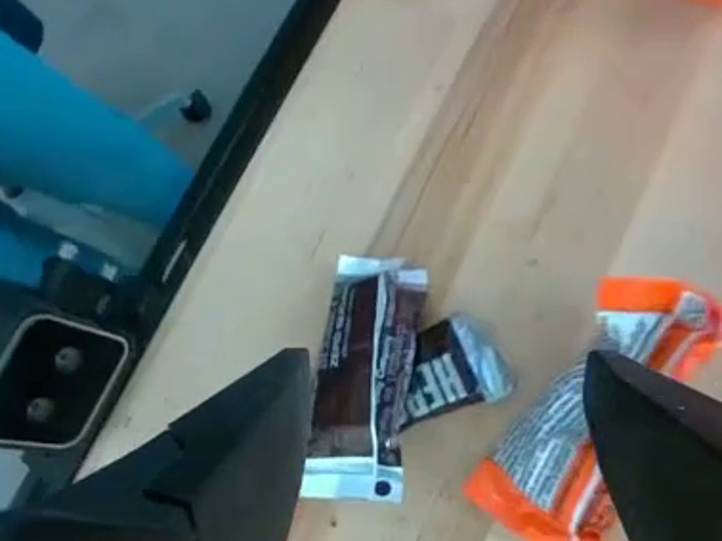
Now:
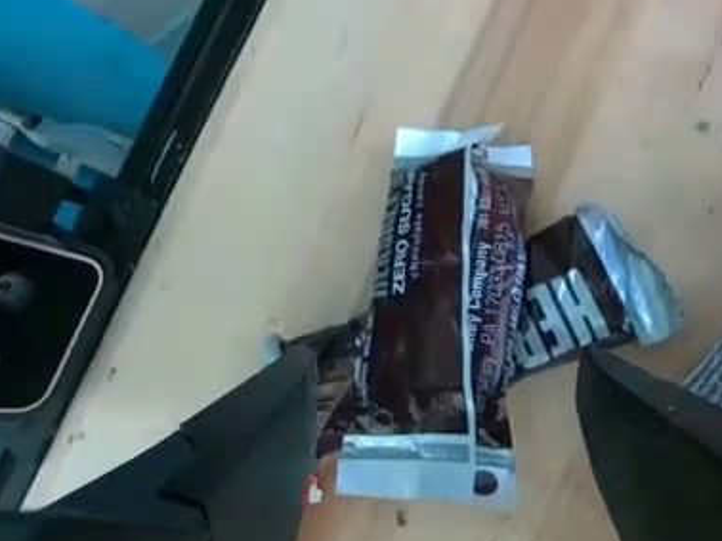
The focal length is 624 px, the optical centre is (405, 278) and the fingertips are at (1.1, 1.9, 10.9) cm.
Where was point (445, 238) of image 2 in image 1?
[366, 331]
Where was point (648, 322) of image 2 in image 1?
[491, 388]
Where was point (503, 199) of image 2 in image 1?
[403, 307]
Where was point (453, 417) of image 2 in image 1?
[363, 446]
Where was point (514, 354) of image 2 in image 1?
[406, 407]
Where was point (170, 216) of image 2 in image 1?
[177, 308]
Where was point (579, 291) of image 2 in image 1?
[449, 368]
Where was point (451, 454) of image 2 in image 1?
[361, 469]
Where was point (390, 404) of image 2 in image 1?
[324, 438]
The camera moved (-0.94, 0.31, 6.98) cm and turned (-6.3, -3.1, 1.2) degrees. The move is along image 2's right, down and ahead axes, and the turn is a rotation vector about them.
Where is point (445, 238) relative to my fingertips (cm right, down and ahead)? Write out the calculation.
Same point in image 1: (366, 331)
Lens distortion: small
Corrected for the turn = (366, 331) rotated by (6.3, 3.1, -1.2) degrees = (400, 263)
Shift in x = 400 − 445 = -45 px
Pixels from centre = 400 − 405 = -5 px
Depth = (focal length × move right − pixels from centre × move ahead) / shift = (624 × (-0.94) − (-5) × 6.98) / (-45) = (-586.56 − (-34.9)) / (-45) = -551.66 / (-45) = 12.3 cm
Right of the camera = (x − centre x) × depth / focal length = (445 − 405) × 12.3 / 624 = 0.8 cm
Down from the camera = (y − centre y) × depth / focal length = (238 − 278) × 12.3 / 624 = -0.8 cm
From the fingertips = (right, down, depth) − fingertips = (0.8, -0.8, 12.3) − (1.1, 1.9, 10.9) = (-0.3, -2.7, 1.4) cm
Would the fingertips close on that exact spot? no
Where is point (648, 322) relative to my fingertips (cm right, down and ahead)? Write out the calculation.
Same point in image 1: (491, 388)
Lens distortion: small
Corrected for the turn = (491, 388) rotated by (6.3, 3.1, -1.2) degrees = (526, 317)
Shift in x = 526 − 648 = -122 px
Pixels from centre = 526 − 405 = 121 px
Depth = (focal length × move right − pixels from centre × move ahead) / shift = (624 × (-0.94) − 121 × 6.98) / (-122) = (-586.56 − 844.58) / (-122) = -1431.14 / (-122) = 11.7 cm
Right of the camera = (x − centre x) × depth / focal length = (648 − 405) × 11.7 / 624 = 4.6 cm
Down from the camera = (y − centre y) × depth / focal length = (322 − 278) × 11.7 / 624 = 0.8 cm
From the fingertips = (right, down, depth) − fingertips = (4.6, 0.8, 11.7) − (1.1, 1.9, 10.9) = (3.5, -1.1, 0.8) cm
Would the fingertips close on that exact spot? maybe
